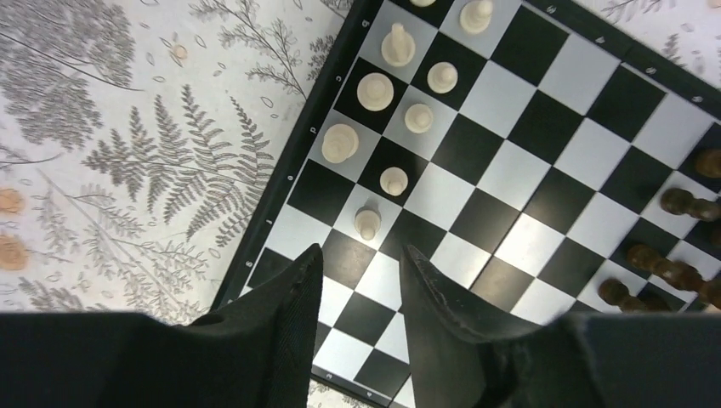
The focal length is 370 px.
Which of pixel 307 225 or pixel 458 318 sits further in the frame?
pixel 307 225

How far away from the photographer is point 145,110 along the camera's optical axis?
0.228m

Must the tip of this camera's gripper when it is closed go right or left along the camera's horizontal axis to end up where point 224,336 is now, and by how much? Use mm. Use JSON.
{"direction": "left", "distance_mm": 17}

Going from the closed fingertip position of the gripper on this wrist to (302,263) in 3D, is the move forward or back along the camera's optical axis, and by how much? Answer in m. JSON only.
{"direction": "back", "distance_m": 0.031}

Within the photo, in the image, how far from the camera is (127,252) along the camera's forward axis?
10.00 inches

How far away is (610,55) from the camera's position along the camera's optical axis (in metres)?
0.196

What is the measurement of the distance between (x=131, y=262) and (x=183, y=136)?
10.0cm

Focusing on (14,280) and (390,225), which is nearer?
(390,225)

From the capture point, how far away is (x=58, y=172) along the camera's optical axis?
240 mm

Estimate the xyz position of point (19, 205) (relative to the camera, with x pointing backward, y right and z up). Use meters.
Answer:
(-0.247, -0.234, 0.002)

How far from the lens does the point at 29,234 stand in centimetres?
25.3

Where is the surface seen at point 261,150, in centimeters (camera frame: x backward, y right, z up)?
(-23.2, -6.5, 3.7)

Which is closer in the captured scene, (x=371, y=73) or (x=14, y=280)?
(x=371, y=73)

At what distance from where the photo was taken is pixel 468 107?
205 millimetres

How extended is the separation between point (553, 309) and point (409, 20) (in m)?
0.197

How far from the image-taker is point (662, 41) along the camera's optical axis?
0.682 feet

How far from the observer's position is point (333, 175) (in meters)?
0.217

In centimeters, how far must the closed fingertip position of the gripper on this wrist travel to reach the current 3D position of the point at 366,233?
7.5

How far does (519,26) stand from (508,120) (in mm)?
49

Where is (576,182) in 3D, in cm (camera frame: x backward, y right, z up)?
(-21.4, 12.5, 1.5)

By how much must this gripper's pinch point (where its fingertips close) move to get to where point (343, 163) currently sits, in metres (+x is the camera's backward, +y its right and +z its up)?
(-0.066, -0.011, 0.044)

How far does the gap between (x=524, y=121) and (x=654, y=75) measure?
0.073 meters

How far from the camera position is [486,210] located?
22.0 cm

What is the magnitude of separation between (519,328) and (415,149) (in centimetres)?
15.5

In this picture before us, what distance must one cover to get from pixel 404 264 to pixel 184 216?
0.172 meters

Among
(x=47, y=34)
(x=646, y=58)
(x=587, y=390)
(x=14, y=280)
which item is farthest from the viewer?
(x=14, y=280)

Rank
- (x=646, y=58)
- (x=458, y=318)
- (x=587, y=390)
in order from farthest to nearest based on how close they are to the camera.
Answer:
(x=646, y=58) → (x=458, y=318) → (x=587, y=390)
